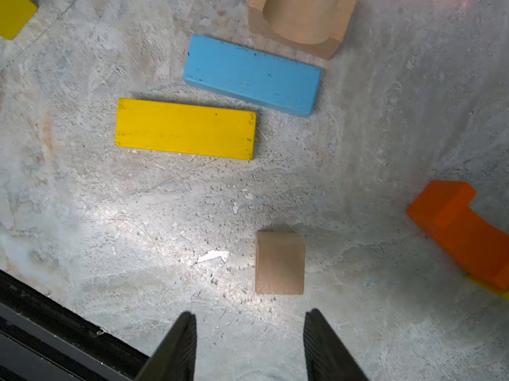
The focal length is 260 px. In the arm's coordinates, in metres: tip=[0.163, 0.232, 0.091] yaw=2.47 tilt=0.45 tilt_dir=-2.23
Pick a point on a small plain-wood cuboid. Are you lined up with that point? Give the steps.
Small plain-wood cuboid: pixel (279, 263)
Spot straight below the gripper: (243, 252)
Error right in the picture ≈ 0.022 m
Error up in the picture ≈ 0.002 m
Picture right, in the arm's axes = (cos(yaw), sin(yaw)) = (cos(2.47), sin(2.47)) = (-0.783, 0.622)
Picture up, in the arm's axes = (-sin(yaw), cos(yaw)) = (-0.622, -0.783)
Move = error right × picture right + error up × picture up = 0.022 × (-0.783, 0.622) + 0.002 × (-0.622, -0.783) = (-0.018, 0.012) m
Goal = tip + move = (0.163, 0.232) + (-0.018, 0.012) = (0.145, 0.244) m
Length of the move = √((-0.018)² + 0.012²) = 0.022 m
Lined up (within 0.02 m)? 0.022 ≥ 0.02, so no
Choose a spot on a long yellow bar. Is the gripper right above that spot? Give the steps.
Long yellow bar: pixel (185, 128)
Spot straight below the gripper: (243, 252)
Error right in the picture ≈ -0.039 m
Error up in the picture ≈ 0.080 m
Picture right, in the arm's axes = (cos(yaw), sin(yaw)) = (cos(2.47), sin(2.47)) = (-0.783, 0.622)
Picture up, in the arm's axes = (-sin(yaw), cos(yaw)) = (-0.622, -0.783)
Move = error right × picture right + error up × picture up = -0.039 × (-0.783, 0.622) + 0.080 × (-0.622, -0.783) = (-0.019, -0.087) m
Goal = tip + move = (0.163, 0.232) + (-0.019, -0.087) = (0.144, 0.145) m
Length of the move = √((-0.019)² + (-0.087)²) = 0.089 m
Lined up (within 0.02 m)? 0.089 ≥ 0.02, so no
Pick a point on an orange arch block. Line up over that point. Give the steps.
Orange arch block: pixel (470, 233)
Spot straight below the gripper: (243, 252)
Error right in the picture ≈ 0.145 m
Error up in the picture ≈ 0.019 m
Picture right, in the arm's axes = (cos(yaw), sin(yaw)) = (cos(2.47), sin(2.47)) = (-0.783, 0.622)
Picture up, in the arm's axes = (-sin(yaw), cos(yaw)) = (-0.622, -0.783)
Move = error right × picture right + error up × picture up = 0.145 × (-0.783, 0.622) + 0.019 × (-0.622, -0.783) = (-0.125, 0.075) m
Goal = tip + move = (0.163, 0.232) + (-0.125, 0.075) = (0.038, 0.307) m
Length of the move = √((-0.125)² + 0.075²) = 0.146 m
Already lined up (within 0.02 m)? 0.146 ≥ 0.02, so no
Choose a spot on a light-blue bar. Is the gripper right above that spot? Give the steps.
Light-blue bar: pixel (252, 74)
Spot straight below the gripper: (243, 252)
Error right in the picture ≈ 0.005 m
Error up in the picture ≈ 0.113 m
Picture right, in the arm's axes = (cos(yaw), sin(yaw)) = (cos(2.47), sin(2.47)) = (-0.783, 0.622)
Picture up, in the arm's axes = (-sin(yaw), cos(yaw)) = (-0.622, -0.783)
Move = error right × picture right + error up × picture up = 0.005 × (-0.783, 0.622) + 0.113 × (-0.622, -0.783) = (-0.074, -0.085) m
Goal = tip + move = (0.163, 0.232) + (-0.074, -0.085) = (0.089, 0.147) m
Length of the move = √((-0.074)² + (-0.085)²) = 0.113 m
Lined up (within 0.02 m)? 0.113 ≥ 0.02, so no
